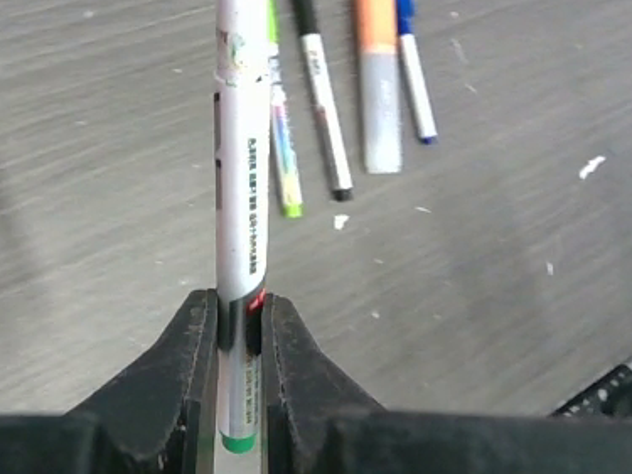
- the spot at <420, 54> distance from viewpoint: 0.44 m.
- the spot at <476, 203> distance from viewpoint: 0.46 m.
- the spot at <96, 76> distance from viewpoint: 0.33 m.
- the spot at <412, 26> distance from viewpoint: 0.44 m.
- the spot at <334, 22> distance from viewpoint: 0.41 m.
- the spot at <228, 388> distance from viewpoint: 0.15 m.
